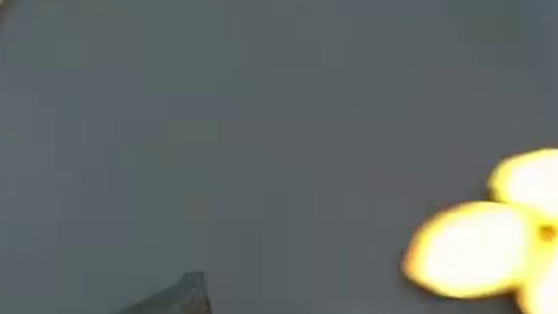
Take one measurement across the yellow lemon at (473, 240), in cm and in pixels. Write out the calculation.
Actual span ≈ 6.2 cm
Opposite edges: (454, 297), (486, 202)
Apparent span = √((486 - 454)² + (297 - 202)²) = 100 px
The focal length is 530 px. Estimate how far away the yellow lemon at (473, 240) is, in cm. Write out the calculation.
Depth = focal length × actual span / apparent span = 530 × 6.2 / 100 = 32.9 cm
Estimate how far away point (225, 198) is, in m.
0.342
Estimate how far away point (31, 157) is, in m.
0.333
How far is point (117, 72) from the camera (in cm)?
35.4
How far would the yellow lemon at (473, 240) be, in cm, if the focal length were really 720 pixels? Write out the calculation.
Depth = focal length × actual span / apparent span = 720 × 6.2 / 100 = 44.6 cm
